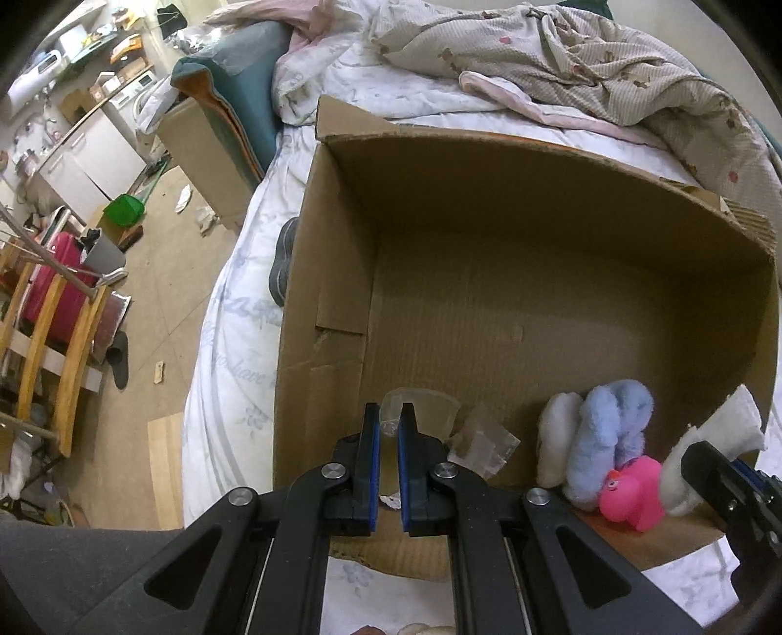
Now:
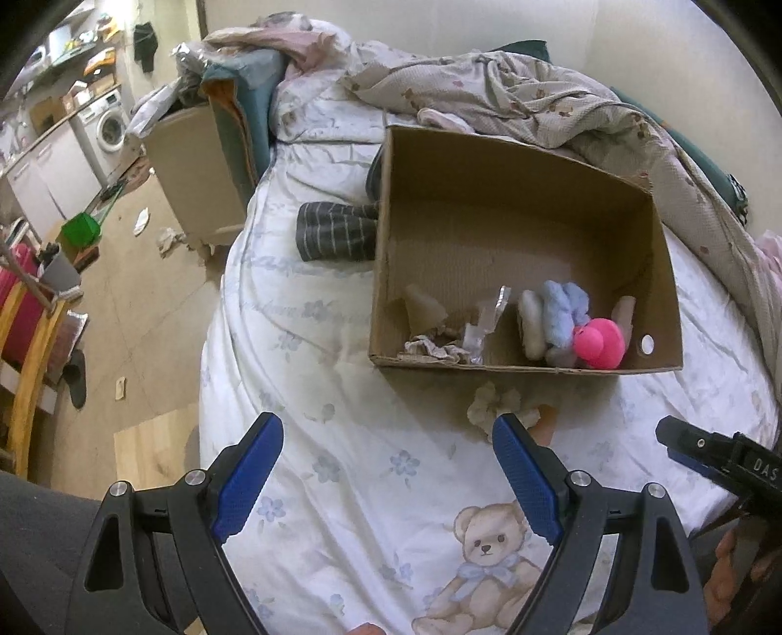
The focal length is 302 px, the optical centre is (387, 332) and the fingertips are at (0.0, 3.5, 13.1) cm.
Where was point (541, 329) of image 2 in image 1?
[563, 464]
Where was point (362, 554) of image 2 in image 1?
out of view
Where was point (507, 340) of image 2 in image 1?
[526, 450]
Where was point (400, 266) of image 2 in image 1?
[382, 341]
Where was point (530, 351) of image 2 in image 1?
[543, 480]
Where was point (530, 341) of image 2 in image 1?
[546, 471]
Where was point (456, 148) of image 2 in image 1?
[455, 160]
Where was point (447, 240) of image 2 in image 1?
[459, 296]
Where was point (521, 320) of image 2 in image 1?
[540, 444]
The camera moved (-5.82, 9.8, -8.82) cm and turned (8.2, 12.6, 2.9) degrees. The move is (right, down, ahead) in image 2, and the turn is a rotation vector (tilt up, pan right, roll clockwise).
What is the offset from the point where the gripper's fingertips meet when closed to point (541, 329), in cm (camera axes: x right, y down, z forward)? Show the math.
Same point in image 1: (563, 464)
Lens distortion: too large to triangulate
Depth ≈ 23.9 cm
Right of the camera ≈ 13.4 cm
Down from the camera ≈ -0.2 cm
Offset = (right, down, depth) - fingertips = (13.4, -0.2, 23.9) - (0.0, 3.5, 13.1) = (13.4, -3.7, 10.8) cm
Between the fingers? no
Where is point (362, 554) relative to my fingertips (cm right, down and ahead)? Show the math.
Same point in image 1: out of view, so can't triangulate
Depth ≈ 18.0 cm
Right of the camera ≈ -1.8 cm
Down from the camera ≈ 16.6 cm
Offset = (right, down, depth) - fingertips = (-1.8, 16.6, 18.0) - (0.0, 3.5, 13.1) = (-1.8, 13.1, 4.9) cm
Between the fingers? no
